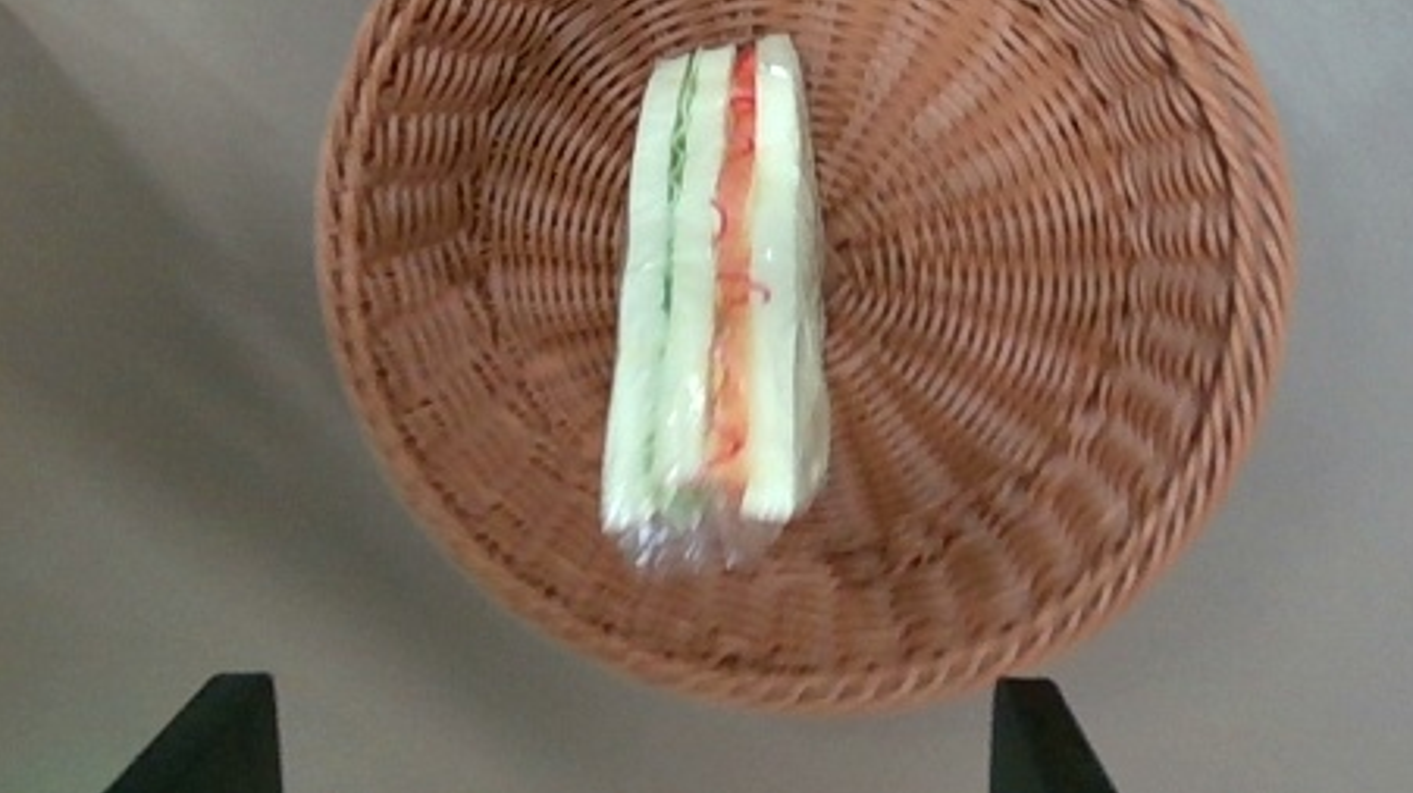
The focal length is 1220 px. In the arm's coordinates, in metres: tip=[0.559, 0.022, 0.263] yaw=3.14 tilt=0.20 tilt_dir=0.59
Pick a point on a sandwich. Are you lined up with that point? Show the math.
Sandwich: pixel (722, 308)
Going straight down, the gripper lands at: (789, 330)
Gap right in the image ≈ -0.018 m
Gap up in the image ≈ 0.006 m
Image right, in the arm's axes = (cos(yaw), sin(yaw)) = (cos(3.14), sin(3.14)) = (-1.000, 0.002)
Image up, in the arm's axes = (-sin(yaw), cos(yaw)) = (-0.002, -1.000)
Move = gap right × image right + gap up × image up = -0.018 × (-1.000, 0.002) + 0.006 × (-0.002, -1.000) = (0.018, -0.006) m
Target = tip + move = (0.559, 0.022) + (0.018, -0.006) = (0.577, 0.016) m
Length of the move = √(0.018² + (-0.006)²) = 0.019 m
Lined up (within 0.02 m)? 0.019 < 0.02, so yes
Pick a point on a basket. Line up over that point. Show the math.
Basket: pixel (1041, 161)
Going straight down, the gripper lands at: (789, 330)
Gap right in the image ≈ 0.070 m
Gap up in the image ≈ 0.033 m
Image right, in the arm's axes = (cos(yaw), sin(yaw)) = (cos(3.14), sin(3.14)) = (-1.000, 0.002)
Image up, in the arm's axes = (-sin(yaw), cos(yaw)) = (-0.002, -1.000)
Move = gap right × image right + gap up × image up = 0.070 × (-1.000, 0.002) + 0.033 × (-0.002, -1.000) = (-0.070, -0.033) m
Target = tip + move = (0.559, 0.022) + (-0.070, -0.033) = (0.489, -0.011) m
Length of the move = √((-0.070)² + (-0.033)²) = 0.077 m
Lined up before moving (within 0.02 m)? 0.077 ≥ 0.02, so no
